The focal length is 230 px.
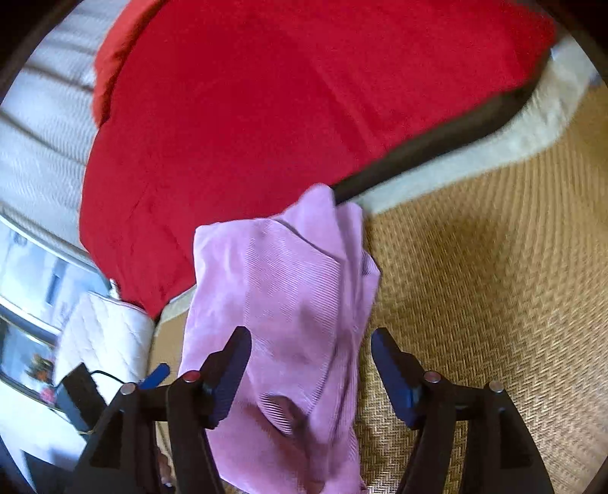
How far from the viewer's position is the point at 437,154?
228mm

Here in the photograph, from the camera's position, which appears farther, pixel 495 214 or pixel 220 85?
pixel 220 85

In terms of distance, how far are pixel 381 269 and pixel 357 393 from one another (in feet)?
0.412

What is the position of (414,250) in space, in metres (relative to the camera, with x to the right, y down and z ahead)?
(0.109, -0.016, 0.220)

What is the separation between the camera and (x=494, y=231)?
168mm

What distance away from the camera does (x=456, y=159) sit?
0.218 metres

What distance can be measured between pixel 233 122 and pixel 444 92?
287mm

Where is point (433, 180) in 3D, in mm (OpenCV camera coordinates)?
(147, -99, 232)

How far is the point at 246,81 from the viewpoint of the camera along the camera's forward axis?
0.243 m

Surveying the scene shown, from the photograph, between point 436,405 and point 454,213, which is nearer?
point 436,405

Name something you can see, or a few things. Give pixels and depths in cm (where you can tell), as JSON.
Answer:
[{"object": "white quilted cushion", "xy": [102, 334]}, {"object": "garment", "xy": [284, 304]}, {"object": "mat", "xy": [494, 284], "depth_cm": 15.3}, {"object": "red blanket", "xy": [284, 113], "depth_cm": 25.5}]

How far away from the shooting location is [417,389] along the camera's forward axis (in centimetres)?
7.0

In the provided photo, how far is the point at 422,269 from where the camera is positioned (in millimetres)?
206

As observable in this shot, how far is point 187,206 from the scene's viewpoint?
387 mm

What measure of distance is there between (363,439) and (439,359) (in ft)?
0.317

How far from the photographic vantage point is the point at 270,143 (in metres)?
0.283

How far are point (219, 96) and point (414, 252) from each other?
1.122 ft

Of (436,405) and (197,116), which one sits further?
(197,116)
